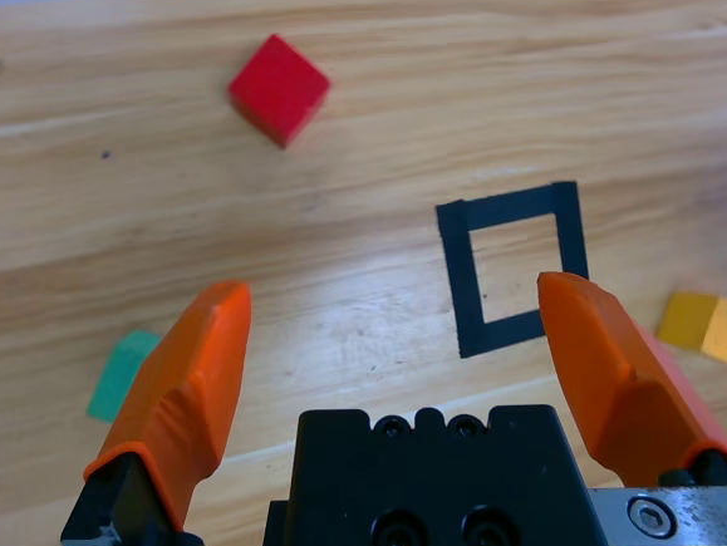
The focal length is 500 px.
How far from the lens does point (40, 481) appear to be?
0.952ft

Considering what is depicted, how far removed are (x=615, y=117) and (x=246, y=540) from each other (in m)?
0.37

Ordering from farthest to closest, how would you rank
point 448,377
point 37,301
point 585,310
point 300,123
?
point 448,377 → point 37,301 → point 300,123 → point 585,310

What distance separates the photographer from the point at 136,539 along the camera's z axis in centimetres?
8.0

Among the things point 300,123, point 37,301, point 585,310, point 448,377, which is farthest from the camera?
point 448,377

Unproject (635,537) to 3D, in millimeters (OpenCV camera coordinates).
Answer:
(39, 38, 70)

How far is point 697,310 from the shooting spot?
0.33 meters

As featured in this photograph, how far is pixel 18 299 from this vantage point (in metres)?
0.28

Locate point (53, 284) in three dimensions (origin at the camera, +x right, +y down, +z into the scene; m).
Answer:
(-0.178, 0.006, 0.283)

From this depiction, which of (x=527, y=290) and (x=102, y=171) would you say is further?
(x=527, y=290)

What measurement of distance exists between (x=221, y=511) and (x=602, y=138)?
0.35 metres

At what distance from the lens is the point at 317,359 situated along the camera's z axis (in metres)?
0.31

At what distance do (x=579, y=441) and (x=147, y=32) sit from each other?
1.267 feet

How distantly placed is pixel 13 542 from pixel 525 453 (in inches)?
13.41

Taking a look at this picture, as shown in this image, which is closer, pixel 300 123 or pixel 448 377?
pixel 300 123

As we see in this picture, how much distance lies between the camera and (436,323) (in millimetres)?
326

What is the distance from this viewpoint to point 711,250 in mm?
359

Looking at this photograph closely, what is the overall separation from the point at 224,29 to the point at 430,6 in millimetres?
128

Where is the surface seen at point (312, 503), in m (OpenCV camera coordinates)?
(-0.007, 0.033, 0.071)

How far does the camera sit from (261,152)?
0.30 m

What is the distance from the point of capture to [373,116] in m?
0.31

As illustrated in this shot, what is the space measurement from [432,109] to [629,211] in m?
0.16

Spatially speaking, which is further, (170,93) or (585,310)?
(170,93)
